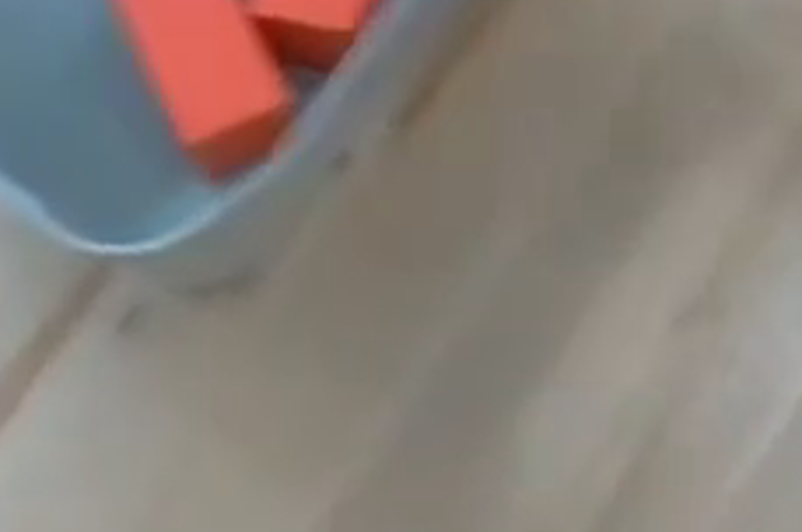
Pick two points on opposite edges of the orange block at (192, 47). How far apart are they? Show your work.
Physical span ≈ 3.0 cm
Opposite edges: (145, 71), (251, 18)
Span in pixels = √((251 − 145)² + (71 − 18)²) = 119 px
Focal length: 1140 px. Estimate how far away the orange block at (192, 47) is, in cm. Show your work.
Depth = focal length × physical span ÷ span in pixels = 1140 × 3.0 ÷ 119 = 28.7 cm
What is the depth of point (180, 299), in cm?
31.2
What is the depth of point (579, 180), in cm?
32.0
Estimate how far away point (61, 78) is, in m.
0.316
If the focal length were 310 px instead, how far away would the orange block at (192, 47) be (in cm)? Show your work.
Depth = focal length × physical span ÷ span in pixels = 310 × 3.0 ÷ 119 = 7.8 cm
